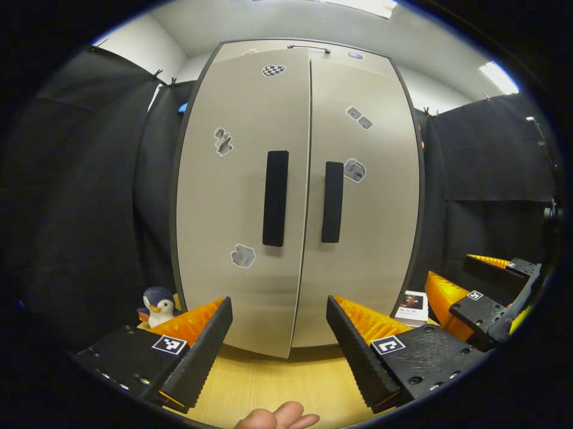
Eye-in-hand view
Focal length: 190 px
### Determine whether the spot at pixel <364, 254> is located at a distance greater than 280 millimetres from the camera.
Nope.

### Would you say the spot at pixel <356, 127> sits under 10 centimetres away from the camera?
Nope.

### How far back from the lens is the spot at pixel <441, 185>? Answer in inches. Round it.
22 inches.

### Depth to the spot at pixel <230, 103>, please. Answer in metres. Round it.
0.20 metres.

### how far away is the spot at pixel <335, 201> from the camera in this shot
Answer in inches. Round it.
8 inches.

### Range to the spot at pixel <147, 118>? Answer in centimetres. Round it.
61 centimetres.

